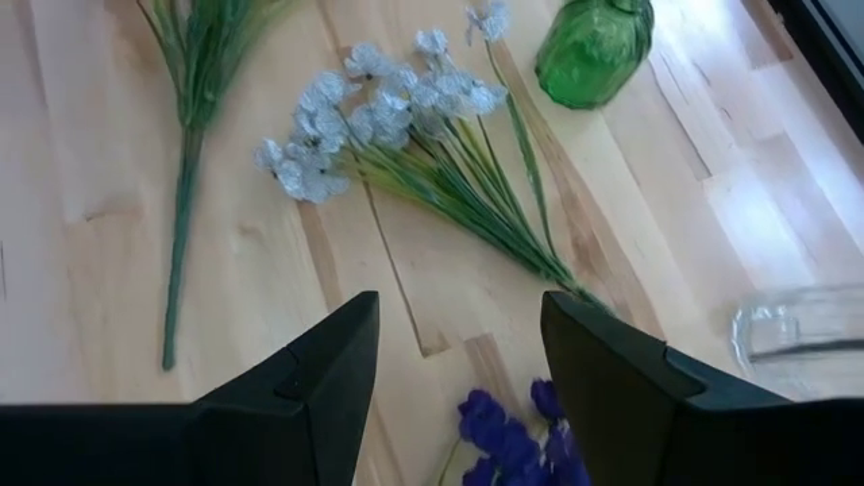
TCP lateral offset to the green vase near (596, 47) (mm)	right: 91
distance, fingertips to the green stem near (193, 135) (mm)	245
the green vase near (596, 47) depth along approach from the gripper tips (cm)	20
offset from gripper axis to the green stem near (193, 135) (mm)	left: 160 / up: 20
